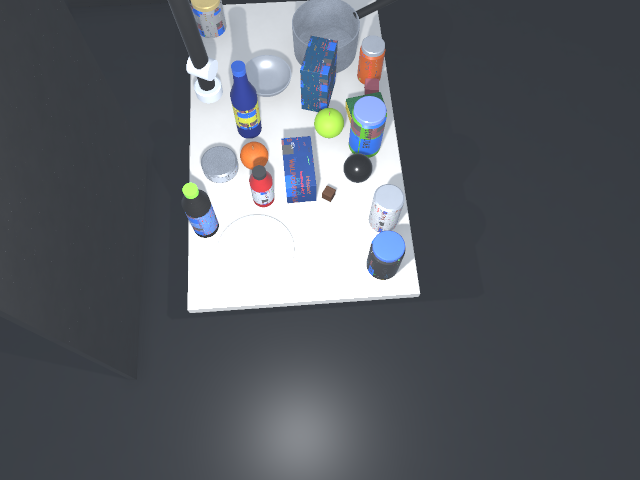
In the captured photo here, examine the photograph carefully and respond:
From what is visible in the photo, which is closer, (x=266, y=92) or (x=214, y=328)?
(x=266, y=92)

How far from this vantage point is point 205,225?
1.213 m

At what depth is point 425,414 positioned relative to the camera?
187.9 centimetres

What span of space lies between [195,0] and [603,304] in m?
1.703

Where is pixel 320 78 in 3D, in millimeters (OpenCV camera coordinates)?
(1, -370, 1281)

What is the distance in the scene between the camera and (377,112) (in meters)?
1.227

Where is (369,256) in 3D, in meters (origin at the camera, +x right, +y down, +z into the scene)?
(0.105, 0.035, 1.182)

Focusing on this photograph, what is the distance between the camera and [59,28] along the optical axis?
145.2cm

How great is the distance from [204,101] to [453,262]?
1130 mm

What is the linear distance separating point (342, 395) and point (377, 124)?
3.385ft

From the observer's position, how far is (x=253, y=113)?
1.288 metres

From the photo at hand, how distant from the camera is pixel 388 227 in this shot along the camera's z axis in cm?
124.9

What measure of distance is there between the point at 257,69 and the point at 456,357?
1180 mm

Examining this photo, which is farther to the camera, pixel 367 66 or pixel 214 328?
pixel 214 328

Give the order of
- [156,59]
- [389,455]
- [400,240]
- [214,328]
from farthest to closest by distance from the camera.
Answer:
[156,59] → [214,328] → [389,455] → [400,240]

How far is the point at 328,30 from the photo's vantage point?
150.0cm

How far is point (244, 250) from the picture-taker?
125.7 cm
